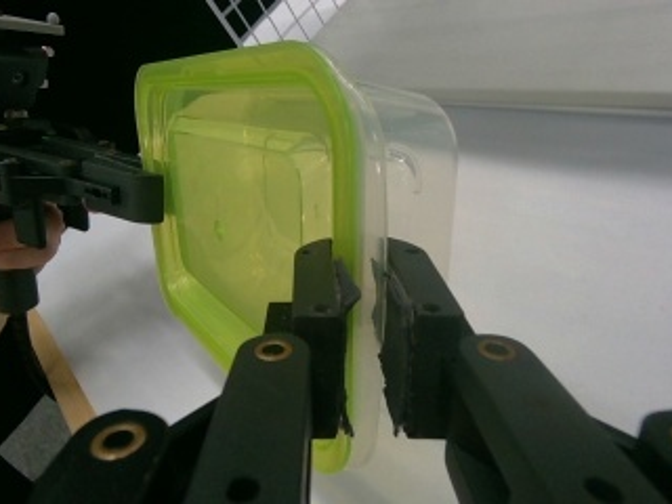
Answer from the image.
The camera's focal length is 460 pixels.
**Question:** Looking at this photo, what's the depth of the point at (511, 334)?
**Answer:** About 7.9 inches from the camera.

**Question:** Looking at this photo, what's the depth of the point at (519, 175)?
**Answer:** About 9.7 inches from the camera.

**Question:** Looking at this photo, what's the depth of the point at (160, 316)?
**Answer:** About 13.1 inches from the camera.

**Question:** Looking at this photo, what's the depth of the point at (334, 95)?
**Answer:** About 3.6 inches from the camera.

**Question:** Looking at this photo, what's the depth of the point at (194, 110)?
**Answer:** About 7.5 inches from the camera.

**Question:** Looking at this photo, what's the depth of the point at (211, 173)?
**Answer:** About 7.5 inches from the camera.

**Question:** How much distance separates the camera from the point at (509, 190)?
**Answer:** I'd say 9.7 inches.

**Question:** How much is the distance from the point at (211, 173) to the point at (519, 175)?
**Answer:** Around 6.3 inches.

